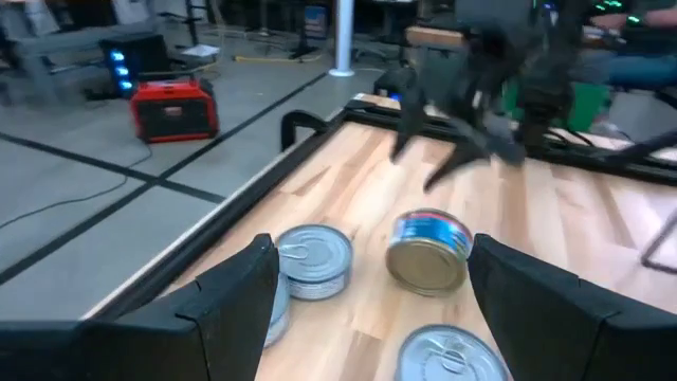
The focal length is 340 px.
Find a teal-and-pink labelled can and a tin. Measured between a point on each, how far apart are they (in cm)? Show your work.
Teal-and-pink labelled can: pixel (431, 241), depth ≈ 32.5 cm
Tin: pixel (313, 247), depth ≈ 37.8 cm
Difference in the image plane ≈ 11.6 cm
Depth difference = 37.8 - 32.5 = 5.3 cm
Straight-line distance = √(difference in the image plane² + depth difference²) = √(11.6² + 5.3²) = 12.8 cm
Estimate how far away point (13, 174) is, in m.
2.039
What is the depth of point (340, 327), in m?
0.332
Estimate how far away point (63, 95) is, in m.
2.965
